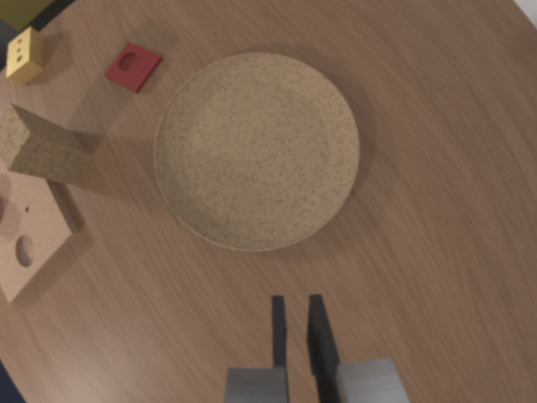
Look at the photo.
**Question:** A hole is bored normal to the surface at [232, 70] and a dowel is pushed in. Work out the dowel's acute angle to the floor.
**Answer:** 64 deg

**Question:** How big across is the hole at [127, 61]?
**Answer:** 2.9 cm

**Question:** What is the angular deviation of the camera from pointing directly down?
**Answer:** 6 deg

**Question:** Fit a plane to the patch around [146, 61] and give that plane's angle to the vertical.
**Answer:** 89 deg

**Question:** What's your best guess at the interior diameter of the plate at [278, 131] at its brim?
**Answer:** 22.1 cm

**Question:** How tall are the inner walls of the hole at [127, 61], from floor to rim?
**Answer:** 0.7 cm

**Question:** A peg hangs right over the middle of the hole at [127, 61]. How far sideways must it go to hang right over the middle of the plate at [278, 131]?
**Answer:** 21.4 cm

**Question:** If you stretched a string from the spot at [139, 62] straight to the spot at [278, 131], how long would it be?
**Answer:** 20.7 cm

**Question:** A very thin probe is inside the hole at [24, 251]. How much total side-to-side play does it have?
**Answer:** 4.6 cm

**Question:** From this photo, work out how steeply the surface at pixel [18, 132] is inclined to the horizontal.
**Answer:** 0 deg

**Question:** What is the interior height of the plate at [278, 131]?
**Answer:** 1.6 cm

